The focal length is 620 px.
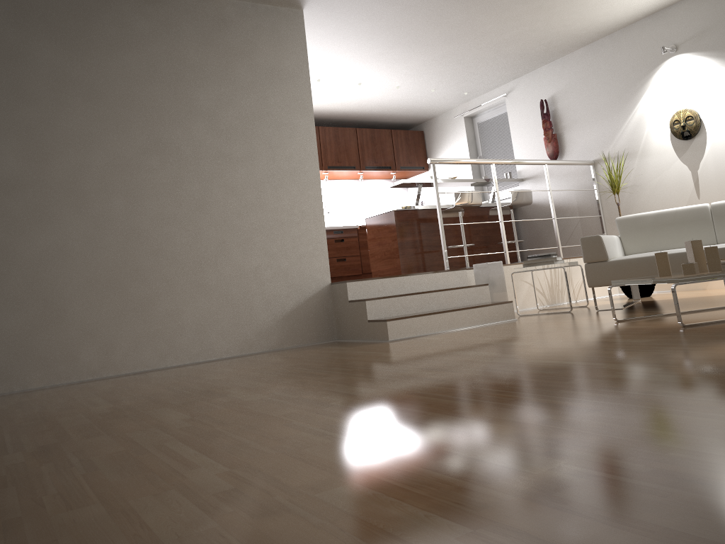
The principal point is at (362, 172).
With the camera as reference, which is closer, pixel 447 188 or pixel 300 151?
pixel 300 151

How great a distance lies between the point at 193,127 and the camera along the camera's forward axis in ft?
15.3

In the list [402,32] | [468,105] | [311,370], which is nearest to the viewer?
[311,370]

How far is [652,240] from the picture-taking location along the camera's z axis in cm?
511

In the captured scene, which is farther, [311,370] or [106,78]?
[106,78]

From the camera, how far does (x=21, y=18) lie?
13.8 feet

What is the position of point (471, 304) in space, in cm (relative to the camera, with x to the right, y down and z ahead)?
(88, 106, 501)

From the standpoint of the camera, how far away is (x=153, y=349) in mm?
4173

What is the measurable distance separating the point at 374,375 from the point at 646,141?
487 centimetres

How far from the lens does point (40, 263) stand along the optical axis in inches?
155

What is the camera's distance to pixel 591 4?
19.6 feet

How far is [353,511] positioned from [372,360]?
222 centimetres

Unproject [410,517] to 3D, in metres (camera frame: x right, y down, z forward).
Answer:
(0.08, 0.57, 1.02)

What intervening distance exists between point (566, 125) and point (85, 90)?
5277 mm

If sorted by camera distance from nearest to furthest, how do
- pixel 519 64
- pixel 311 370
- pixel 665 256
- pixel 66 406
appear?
1. pixel 66 406
2. pixel 311 370
3. pixel 665 256
4. pixel 519 64

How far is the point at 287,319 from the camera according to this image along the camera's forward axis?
4.71 meters

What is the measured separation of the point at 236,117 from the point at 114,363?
1958mm

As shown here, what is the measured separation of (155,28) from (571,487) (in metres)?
4.39

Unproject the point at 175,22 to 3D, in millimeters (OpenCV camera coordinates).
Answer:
(-1438, -1155, 4760)

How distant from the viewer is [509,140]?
27.3 feet

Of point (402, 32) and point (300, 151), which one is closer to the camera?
point (300, 151)

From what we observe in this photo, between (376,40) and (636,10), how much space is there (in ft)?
8.68

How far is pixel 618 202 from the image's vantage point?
6085mm
